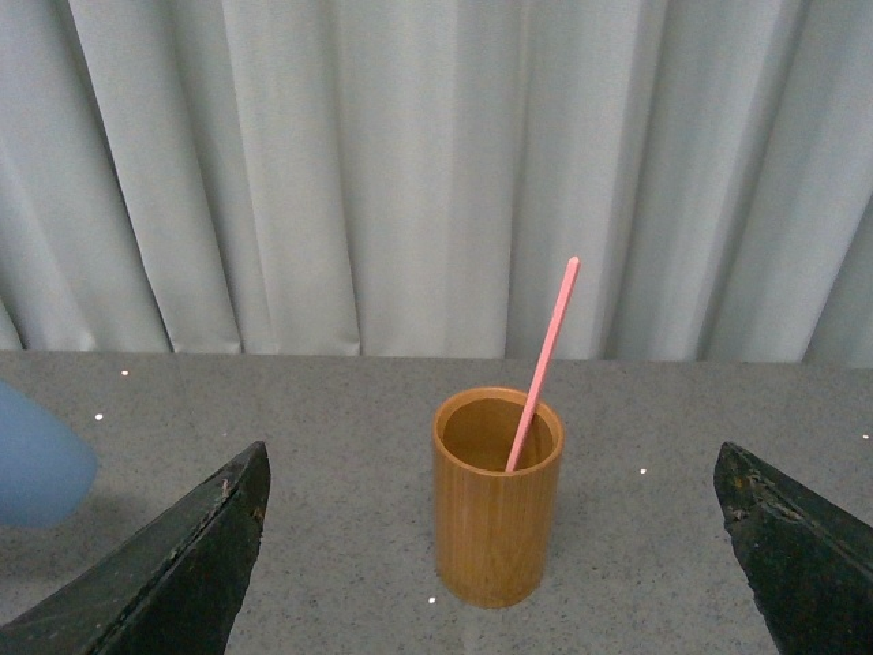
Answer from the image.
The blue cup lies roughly 316 mm from the fingertips.
